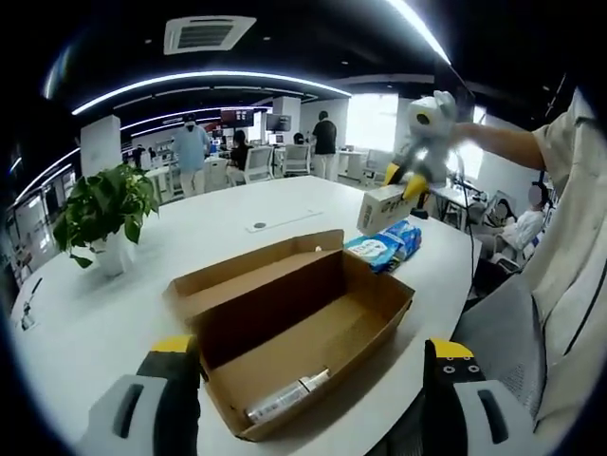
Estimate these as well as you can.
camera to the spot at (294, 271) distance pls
About 30.0 cm
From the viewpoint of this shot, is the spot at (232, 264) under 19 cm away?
No
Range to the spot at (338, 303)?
About 36.1 cm
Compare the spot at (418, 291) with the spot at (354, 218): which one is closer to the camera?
The spot at (418, 291)
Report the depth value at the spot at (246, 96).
About 457.7 cm
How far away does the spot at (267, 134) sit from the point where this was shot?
About 328.4 cm
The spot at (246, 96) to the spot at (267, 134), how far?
About 306.3 cm
